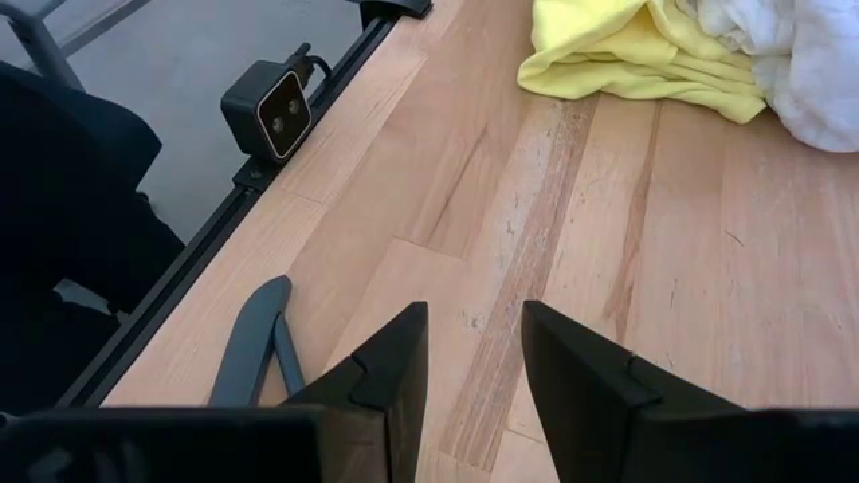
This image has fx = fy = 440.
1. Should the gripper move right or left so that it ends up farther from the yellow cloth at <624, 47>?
left
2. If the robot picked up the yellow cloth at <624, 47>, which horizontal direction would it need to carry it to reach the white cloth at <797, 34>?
right
